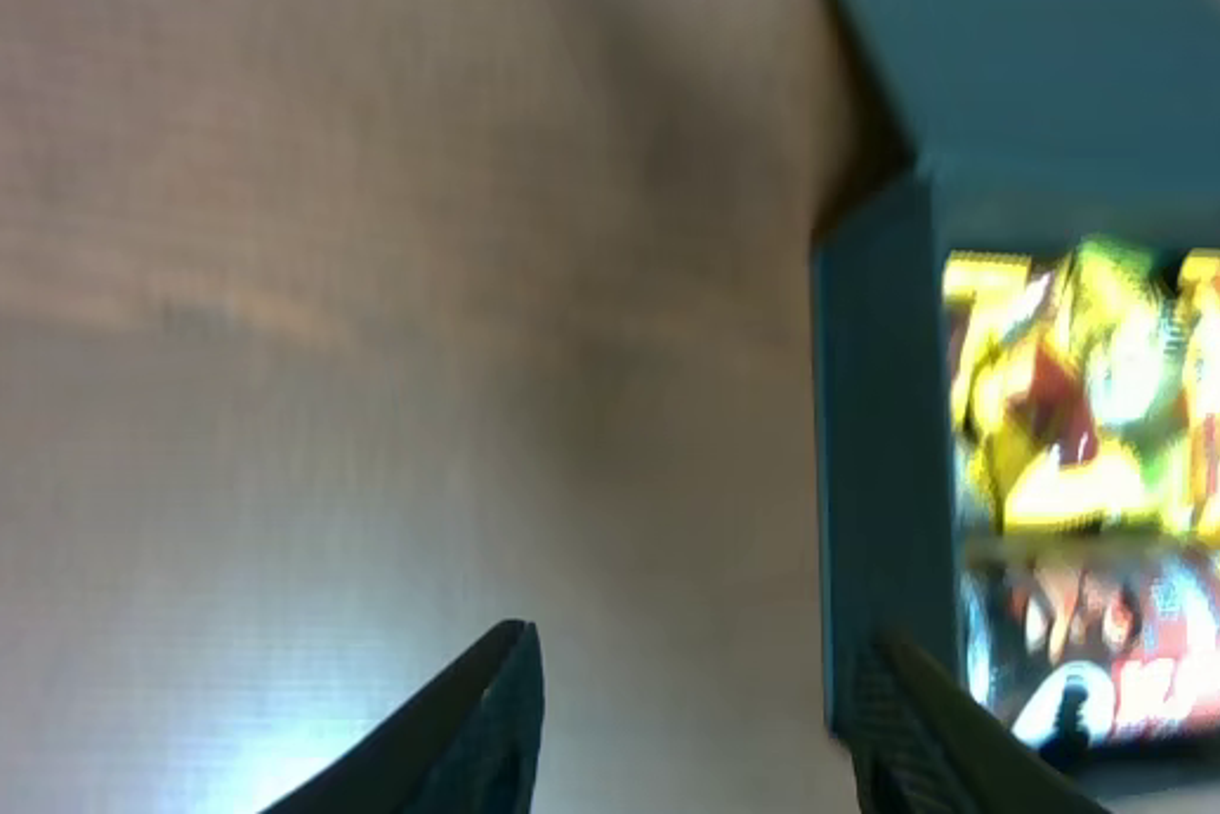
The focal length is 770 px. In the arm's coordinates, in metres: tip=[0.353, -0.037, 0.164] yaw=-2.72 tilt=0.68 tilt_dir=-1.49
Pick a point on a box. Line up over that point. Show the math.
Box: at (1103, 116)
Spot straight below the gripper: (555, 578)
Error right in the picture ≈ 0.167 m
Error up in the picture ≈ 0.154 m
Picture right, in the arm's axes = (cos(yaw), sin(yaw)) = (cos(-2.72), sin(-2.72)) = (-0.912, -0.409)
Picture up, in the arm's axes = (-sin(yaw), cos(yaw)) = (0.409, -0.912)
Move = error right * picture right + error up * picture up = 0.167 * (-0.912, -0.409) + 0.154 * (0.409, -0.912) = (-0.089, -0.209) m
New position = tip + move = (0.353, -0.037) + (-0.089, -0.209) = (0.264, -0.246) m
Distance to move = sqrt((-0.089)^2 + (-0.209)^2) = 0.227 m
Lined up before the move (within 0.02 m)? 0.227 >= 0.02, so no
